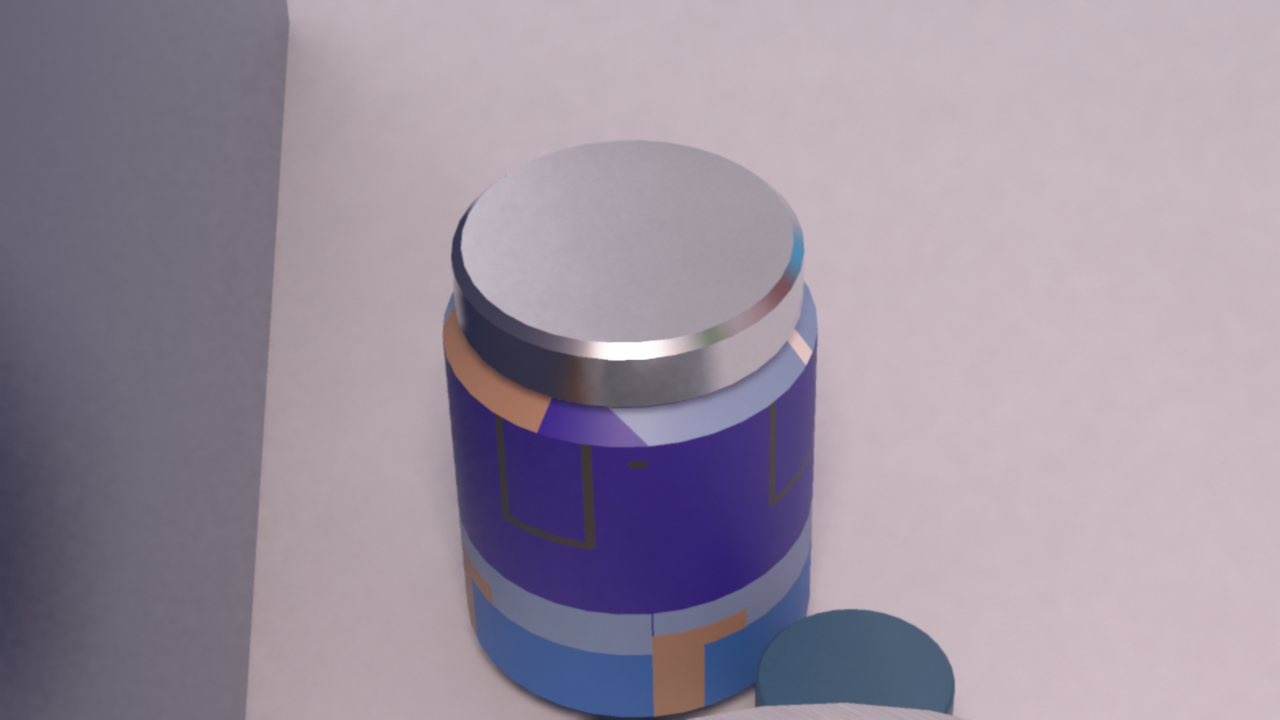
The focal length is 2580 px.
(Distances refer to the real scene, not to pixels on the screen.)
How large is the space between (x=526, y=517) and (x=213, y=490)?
0.060 meters

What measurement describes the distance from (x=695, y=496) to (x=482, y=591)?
2.32 inches

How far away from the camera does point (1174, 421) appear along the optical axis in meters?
0.576

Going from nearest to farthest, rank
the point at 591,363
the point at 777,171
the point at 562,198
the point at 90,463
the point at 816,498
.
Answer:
the point at 90,463
the point at 591,363
the point at 562,198
the point at 816,498
the point at 777,171

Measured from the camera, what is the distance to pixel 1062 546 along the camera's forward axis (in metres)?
0.547

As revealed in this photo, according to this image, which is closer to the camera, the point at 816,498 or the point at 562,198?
the point at 562,198

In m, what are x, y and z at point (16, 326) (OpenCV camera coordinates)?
(-0.075, -0.004, 0.311)

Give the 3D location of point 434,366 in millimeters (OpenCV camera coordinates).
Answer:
(-47, 2, 596)

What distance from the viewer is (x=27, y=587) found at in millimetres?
308

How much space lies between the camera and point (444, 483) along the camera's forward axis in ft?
1.856

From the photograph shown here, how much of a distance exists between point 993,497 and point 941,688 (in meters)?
0.088

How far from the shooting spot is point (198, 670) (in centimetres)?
45.0

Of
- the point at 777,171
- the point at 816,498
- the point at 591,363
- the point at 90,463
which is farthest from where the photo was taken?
the point at 777,171

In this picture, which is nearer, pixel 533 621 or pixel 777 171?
pixel 533 621

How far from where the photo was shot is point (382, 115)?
2.210 ft

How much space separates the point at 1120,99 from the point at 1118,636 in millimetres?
193

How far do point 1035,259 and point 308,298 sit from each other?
17.5cm

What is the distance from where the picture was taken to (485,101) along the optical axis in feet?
2.223

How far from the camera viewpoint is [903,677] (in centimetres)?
48.1

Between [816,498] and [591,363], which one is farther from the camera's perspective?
[816,498]

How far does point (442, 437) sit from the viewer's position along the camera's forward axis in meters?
0.577

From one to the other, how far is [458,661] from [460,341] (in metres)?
0.080

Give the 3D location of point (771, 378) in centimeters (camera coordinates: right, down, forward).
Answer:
(2.4, 0.3, 46.8)
